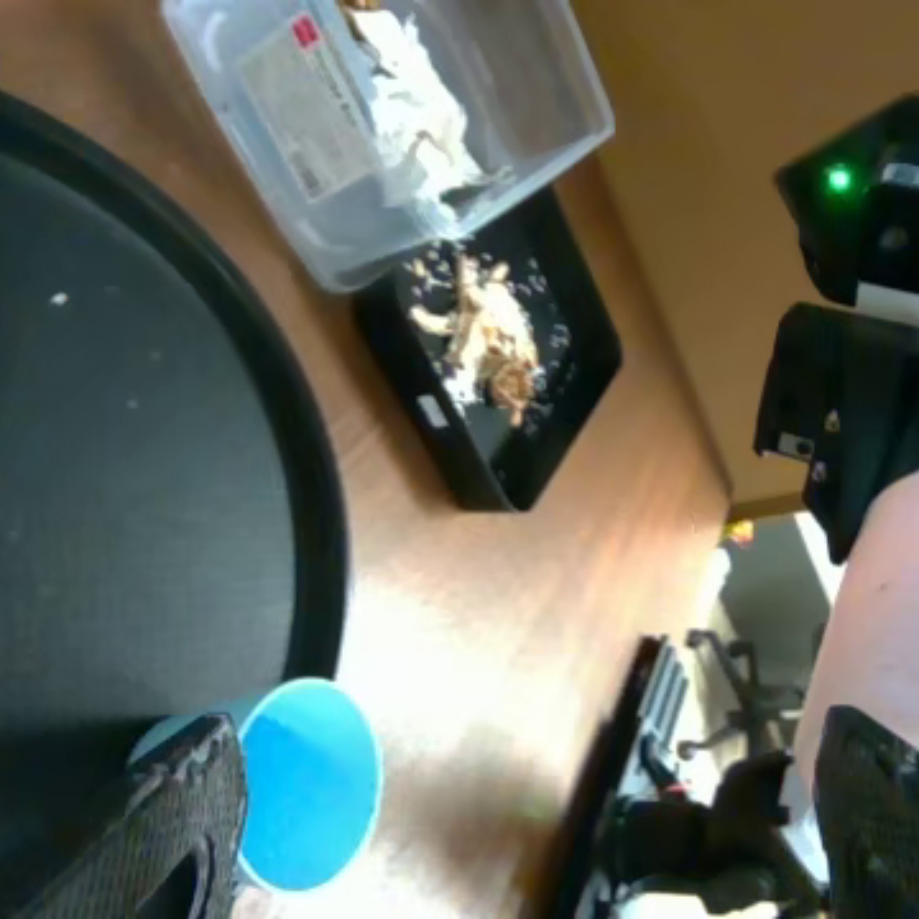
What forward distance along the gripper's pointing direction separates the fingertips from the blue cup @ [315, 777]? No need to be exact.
18 centimetres.

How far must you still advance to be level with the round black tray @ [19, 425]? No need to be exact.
23 centimetres.

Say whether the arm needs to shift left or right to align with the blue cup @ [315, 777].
Left.

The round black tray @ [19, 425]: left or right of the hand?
Left.

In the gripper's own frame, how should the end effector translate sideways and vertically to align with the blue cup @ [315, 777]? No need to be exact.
Left 9 centimetres / down 20 centimetres.

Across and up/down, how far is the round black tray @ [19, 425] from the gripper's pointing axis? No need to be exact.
Left 21 centimetres / down 6 centimetres.

